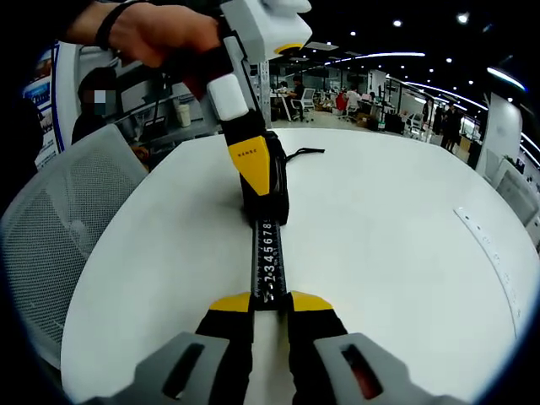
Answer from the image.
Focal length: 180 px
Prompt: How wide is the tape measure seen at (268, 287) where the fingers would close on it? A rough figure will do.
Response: Close to 2 cm.

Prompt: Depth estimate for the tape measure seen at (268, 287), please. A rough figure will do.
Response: Estimated at 12 cm.

